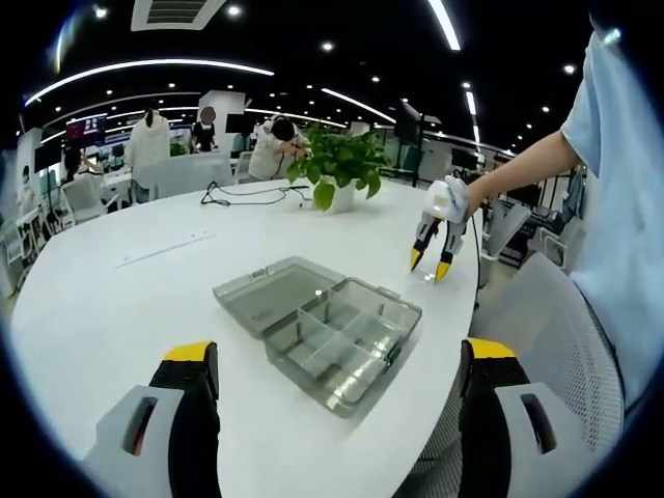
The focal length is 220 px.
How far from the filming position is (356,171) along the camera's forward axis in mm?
684

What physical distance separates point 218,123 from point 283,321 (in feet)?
19.016

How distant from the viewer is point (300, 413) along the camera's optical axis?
0.164m

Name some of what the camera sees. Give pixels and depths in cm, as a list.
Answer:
- box (336, 332): 20.8 cm

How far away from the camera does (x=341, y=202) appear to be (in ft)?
2.478

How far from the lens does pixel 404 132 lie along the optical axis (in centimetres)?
178.7

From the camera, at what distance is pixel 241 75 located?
3477 millimetres

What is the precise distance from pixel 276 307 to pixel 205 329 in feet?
0.344

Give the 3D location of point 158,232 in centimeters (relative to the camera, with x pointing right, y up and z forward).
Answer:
(-50.4, 4.1, 46.4)

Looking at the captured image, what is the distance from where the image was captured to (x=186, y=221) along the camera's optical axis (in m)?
0.557

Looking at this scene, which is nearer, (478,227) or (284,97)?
(478,227)

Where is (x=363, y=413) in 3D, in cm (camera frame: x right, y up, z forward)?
(2.6, -16.4, 17.0)

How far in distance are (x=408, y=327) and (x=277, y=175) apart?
6.062ft

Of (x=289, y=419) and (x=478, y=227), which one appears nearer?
(x=289, y=419)

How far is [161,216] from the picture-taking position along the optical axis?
1.910 ft

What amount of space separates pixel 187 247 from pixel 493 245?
1537 mm

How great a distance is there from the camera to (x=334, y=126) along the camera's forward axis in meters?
5.068

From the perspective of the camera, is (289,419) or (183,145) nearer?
(289,419)
